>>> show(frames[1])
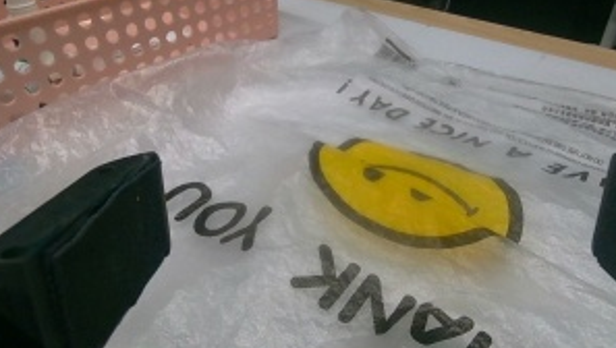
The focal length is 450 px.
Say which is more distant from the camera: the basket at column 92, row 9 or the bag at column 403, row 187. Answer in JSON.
{"value": "basket"}
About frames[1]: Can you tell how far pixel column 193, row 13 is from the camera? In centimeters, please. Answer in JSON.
{"value_cm": 36.1}
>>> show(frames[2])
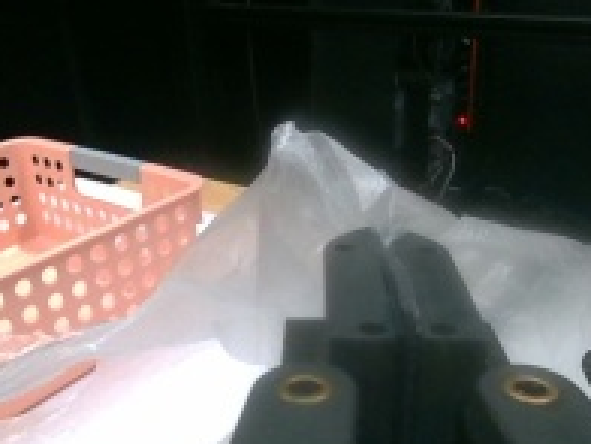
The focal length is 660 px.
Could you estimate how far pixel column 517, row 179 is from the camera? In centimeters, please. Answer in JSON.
{"value_cm": 192.1}
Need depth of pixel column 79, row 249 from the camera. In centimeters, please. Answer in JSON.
{"value_cm": 34.9}
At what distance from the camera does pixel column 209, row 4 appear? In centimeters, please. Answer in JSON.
{"value_cm": 144.6}
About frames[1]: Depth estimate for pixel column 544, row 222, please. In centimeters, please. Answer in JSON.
{"value_cm": 21.9}
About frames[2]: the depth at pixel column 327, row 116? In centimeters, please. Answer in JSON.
{"value_cm": 158.5}
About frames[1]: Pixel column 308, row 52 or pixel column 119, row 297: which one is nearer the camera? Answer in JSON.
{"value": "pixel column 119, row 297"}
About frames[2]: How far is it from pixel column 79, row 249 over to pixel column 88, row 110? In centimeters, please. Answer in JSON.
{"value_cm": 124.4}
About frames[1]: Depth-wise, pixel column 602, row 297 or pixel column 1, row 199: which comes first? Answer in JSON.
{"value": "pixel column 602, row 297"}
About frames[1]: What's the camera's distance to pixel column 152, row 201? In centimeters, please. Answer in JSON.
{"value_cm": 8.7}
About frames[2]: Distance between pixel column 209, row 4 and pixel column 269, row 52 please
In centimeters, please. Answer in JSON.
{"value_cm": 17.7}
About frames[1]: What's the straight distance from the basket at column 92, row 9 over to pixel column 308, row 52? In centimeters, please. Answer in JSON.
{"value_cm": 16.6}
